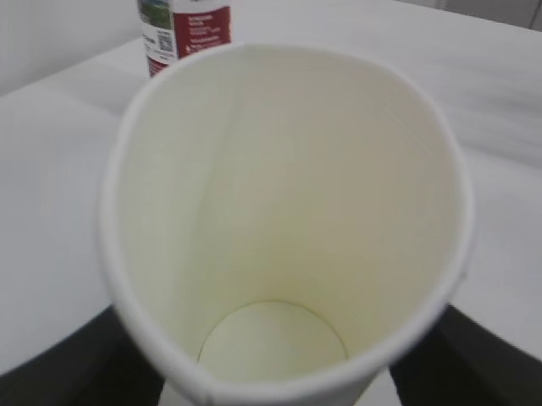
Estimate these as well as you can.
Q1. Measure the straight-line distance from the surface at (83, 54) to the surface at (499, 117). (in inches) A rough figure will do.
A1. roughly 17 in

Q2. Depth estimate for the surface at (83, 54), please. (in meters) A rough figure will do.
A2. roughly 0.46 m

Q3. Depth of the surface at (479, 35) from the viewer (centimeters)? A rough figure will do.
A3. roughly 54 cm

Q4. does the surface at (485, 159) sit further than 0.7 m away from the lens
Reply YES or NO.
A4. NO

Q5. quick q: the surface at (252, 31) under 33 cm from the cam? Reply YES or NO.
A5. NO

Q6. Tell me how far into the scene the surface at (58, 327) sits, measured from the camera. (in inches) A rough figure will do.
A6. roughly 8 in

